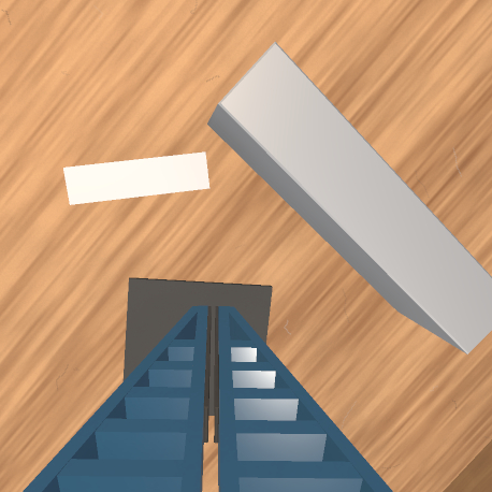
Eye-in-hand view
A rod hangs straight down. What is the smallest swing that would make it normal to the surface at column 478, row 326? 0 degrees
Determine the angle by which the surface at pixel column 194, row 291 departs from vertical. 90 degrees
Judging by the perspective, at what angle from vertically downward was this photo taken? 15 degrees
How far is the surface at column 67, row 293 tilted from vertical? 90 degrees
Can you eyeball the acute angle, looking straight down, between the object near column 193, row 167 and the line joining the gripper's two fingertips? 7 degrees
